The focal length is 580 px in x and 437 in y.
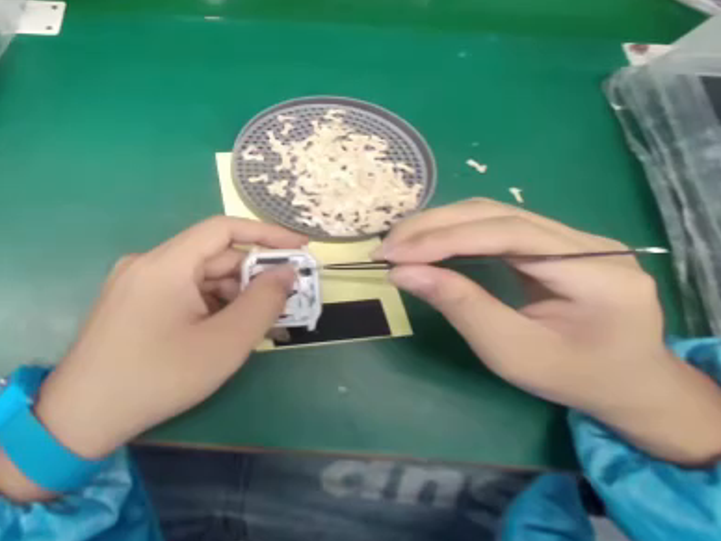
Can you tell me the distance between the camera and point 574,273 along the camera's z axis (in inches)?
9.35

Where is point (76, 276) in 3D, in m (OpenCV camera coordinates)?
(-0.150, 0.008, 0.298)

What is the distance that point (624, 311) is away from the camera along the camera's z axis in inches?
9.72

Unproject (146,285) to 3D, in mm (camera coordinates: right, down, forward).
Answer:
(-88, 10, 241)

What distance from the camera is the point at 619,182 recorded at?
0.400 m

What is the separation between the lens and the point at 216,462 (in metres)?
0.476

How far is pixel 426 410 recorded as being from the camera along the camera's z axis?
0.341 meters

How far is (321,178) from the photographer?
1.097ft

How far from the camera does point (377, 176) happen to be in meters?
0.344

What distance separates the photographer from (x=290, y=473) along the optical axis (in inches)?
19.62

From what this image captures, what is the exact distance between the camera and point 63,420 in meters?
0.234
